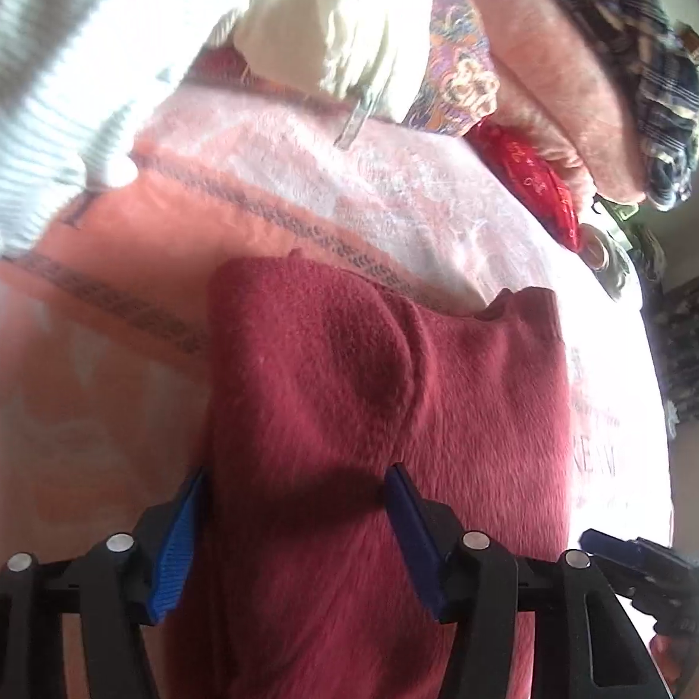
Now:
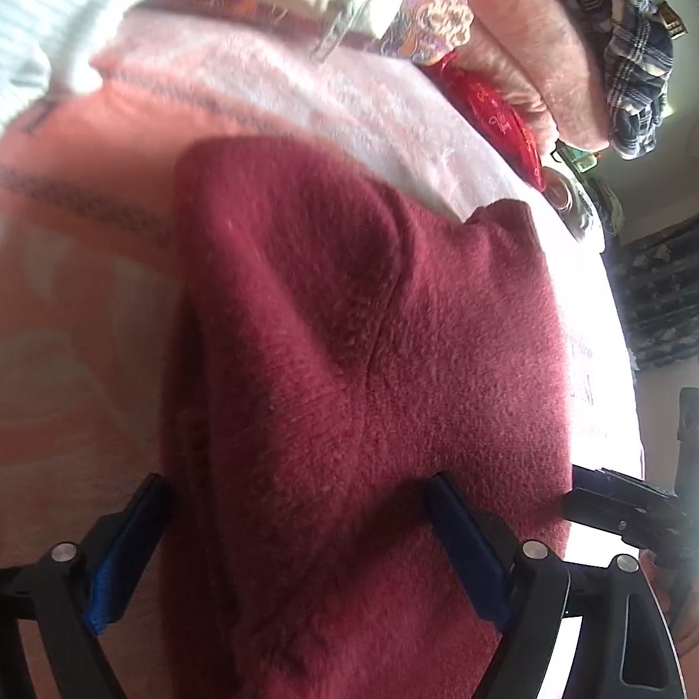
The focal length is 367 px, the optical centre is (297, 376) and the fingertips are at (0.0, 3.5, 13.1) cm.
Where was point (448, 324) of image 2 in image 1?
[451, 441]
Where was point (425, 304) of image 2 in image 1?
[432, 424]
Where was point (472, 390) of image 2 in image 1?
[466, 501]
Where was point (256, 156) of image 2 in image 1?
[288, 284]
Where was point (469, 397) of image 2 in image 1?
[461, 508]
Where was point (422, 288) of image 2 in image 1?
[430, 409]
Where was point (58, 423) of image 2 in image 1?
[96, 496]
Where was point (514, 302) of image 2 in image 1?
[523, 406]
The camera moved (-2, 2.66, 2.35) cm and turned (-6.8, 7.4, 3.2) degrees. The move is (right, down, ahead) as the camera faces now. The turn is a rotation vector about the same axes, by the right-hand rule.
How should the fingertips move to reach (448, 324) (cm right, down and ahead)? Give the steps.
Same point in image 1: (451, 441)
Lens distortion: small
With the camera's turn undone = (451, 441) rotated by (6.8, -7.4, -3.2) degrees = (398, 388)
Disparity in y = 388 - 324 = 64 px
Pixels from centre = 388 - 376 = 12 px
Depth = (focal length × move down - pixels from centre × move ahead) / disparity = (367 × 2.66 - 12 × 2.35) / 64 = (976.22 - 28.2) / 64 = 948.02 / 64 = 14.8 cm
Right of the camera ≈ 6.5 cm
Down from the camera ≈ -2.2 cm
From the fingertips = (right, down, depth) - fingertips = (6.5, -2.2, 14.8) - (0.0, 3.5, 13.1) = (6.5, -5.7, 1.7) cm
Between the fingers? no
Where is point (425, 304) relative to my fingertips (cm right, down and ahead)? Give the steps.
Same point in image 1: (432, 424)
Lens distortion: too large to triangulate
Depth by eye ≈ 14.4 cm
Right of the camera ≈ 5.3 cm
Down from the camera ≈ -3.0 cm
From the fingertips = (right, down, depth) - fingertips = (5.3, -3.0, 14.4) - (0.0, 3.5, 13.1) = (5.3, -6.5, 1.3) cm
Between the fingers? no
